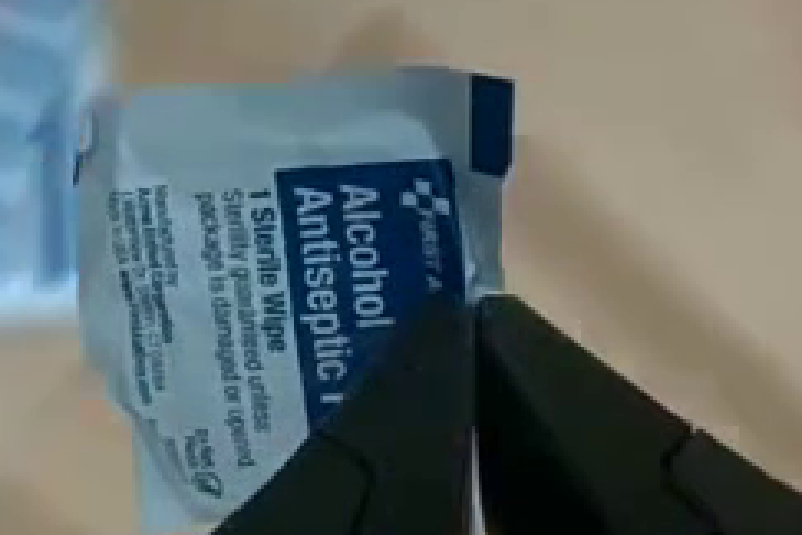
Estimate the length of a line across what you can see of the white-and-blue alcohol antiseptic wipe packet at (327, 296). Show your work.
Real size ≈ 4.6 cm
Edge pixels: (84, 318), (499, 282)
Size in the image = sqrt((499 - 84)^2 + (318 - 282)^2) = 417 px
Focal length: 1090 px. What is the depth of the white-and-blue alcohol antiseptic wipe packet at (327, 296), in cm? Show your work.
Depth = focal length * real size / size in the image = 1090 * 4.6 / 417 = 12.0 cm
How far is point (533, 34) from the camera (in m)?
0.244
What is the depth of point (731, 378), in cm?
28.1
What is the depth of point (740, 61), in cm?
26.0
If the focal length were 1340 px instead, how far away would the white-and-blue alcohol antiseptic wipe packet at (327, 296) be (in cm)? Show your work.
Depth = focal length * real size / size in the image = 1340 * 4.6 / 417 = 14.8 cm
